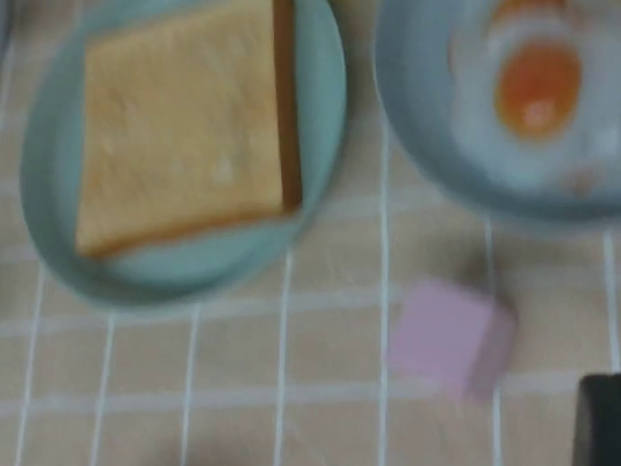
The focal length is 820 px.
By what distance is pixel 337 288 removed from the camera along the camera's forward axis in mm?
363

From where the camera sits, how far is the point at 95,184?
42.2 centimetres

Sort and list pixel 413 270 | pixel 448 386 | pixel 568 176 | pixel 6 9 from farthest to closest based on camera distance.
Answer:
pixel 6 9, pixel 413 270, pixel 568 176, pixel 448 386

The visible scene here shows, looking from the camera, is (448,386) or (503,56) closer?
(448,386)

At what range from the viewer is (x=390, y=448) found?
1.088 ft

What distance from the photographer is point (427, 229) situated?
35.0cm

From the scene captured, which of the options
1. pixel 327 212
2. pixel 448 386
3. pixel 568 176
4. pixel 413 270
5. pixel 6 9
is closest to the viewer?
pixel 448 386

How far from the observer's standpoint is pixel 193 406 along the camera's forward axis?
15.01 inches

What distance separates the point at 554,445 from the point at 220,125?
20.3cm

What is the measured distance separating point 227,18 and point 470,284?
17.3 cm

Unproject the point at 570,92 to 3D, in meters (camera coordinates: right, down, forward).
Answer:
(0.102, -0.055, 0.314)

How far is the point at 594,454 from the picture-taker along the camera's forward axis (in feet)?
0.276

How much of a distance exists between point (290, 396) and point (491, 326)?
0.347 feet

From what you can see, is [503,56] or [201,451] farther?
[201,451]

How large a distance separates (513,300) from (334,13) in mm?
173

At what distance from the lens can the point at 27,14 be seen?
1.682 ft

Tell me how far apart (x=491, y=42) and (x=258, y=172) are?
0.384 feet

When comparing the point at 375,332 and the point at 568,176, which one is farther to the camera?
the point at 375,332

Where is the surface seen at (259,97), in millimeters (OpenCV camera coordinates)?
(-23, -61, 377)

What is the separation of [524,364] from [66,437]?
8.90 inches

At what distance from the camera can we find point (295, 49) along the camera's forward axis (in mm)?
401

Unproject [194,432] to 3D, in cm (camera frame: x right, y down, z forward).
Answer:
(-5.1, 9.0, 37.8)

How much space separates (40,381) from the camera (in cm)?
42.8
